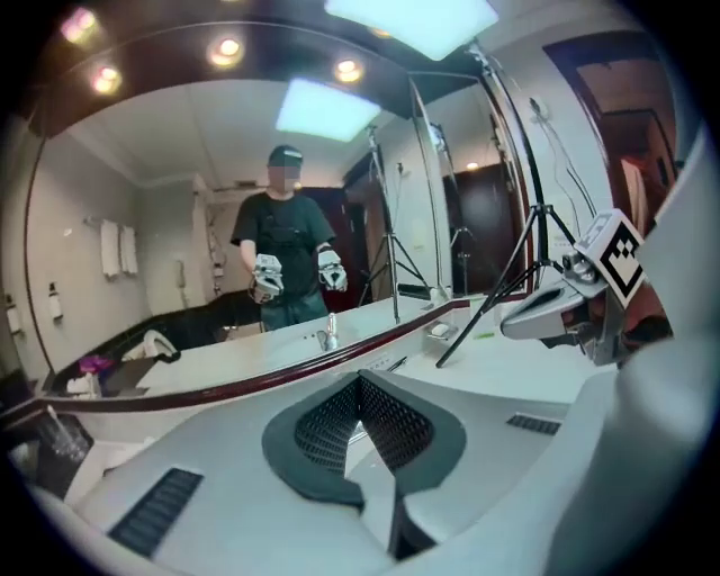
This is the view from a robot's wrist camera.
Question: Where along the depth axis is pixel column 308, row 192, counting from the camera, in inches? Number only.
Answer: 63.5

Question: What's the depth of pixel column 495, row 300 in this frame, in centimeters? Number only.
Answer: 36.1

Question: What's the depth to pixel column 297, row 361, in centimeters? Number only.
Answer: 32.5

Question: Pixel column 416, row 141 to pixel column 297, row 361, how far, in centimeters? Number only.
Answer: 129.6

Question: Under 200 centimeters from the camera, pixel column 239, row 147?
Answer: Yes.

